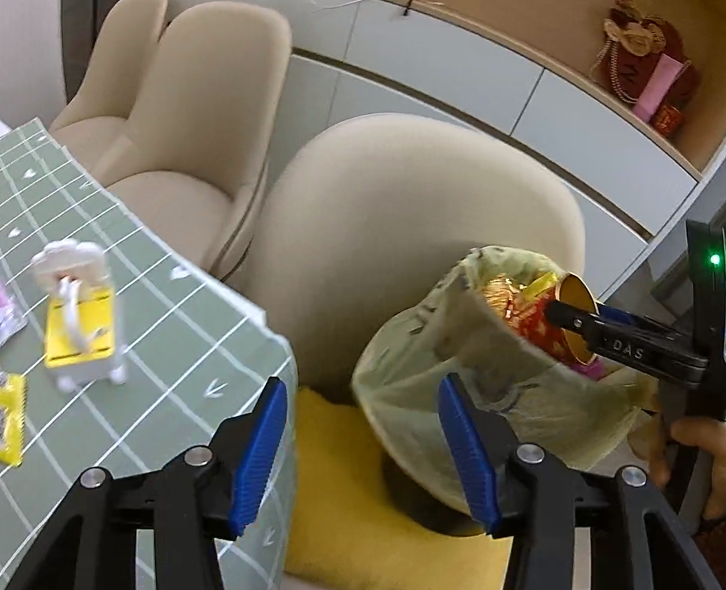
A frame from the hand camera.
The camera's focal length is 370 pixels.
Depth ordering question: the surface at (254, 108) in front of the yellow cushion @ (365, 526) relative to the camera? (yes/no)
no
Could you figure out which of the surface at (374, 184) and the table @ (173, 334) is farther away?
the surface at (374, 184)
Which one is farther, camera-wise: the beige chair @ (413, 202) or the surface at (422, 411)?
the beige chair @ (413, 202)
